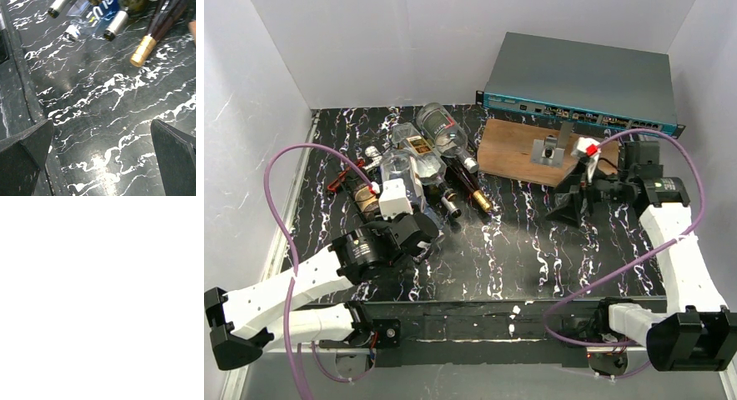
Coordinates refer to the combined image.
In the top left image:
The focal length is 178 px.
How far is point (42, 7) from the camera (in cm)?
55.9
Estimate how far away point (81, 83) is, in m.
0.440
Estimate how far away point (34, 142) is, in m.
0.109
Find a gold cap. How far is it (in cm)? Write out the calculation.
Pixel: (143, 50)
Endpoints: (134, 64), (152, 37)
Span in pixels = √((152 − 134)² + (64 − 37)²) = 32 px
Actual span ≈ 6.9 cm
Distance from the camera = focal length × actual span ÷ span in pixels = 178 × 6.9 ÷ 32 = 38.4 cm
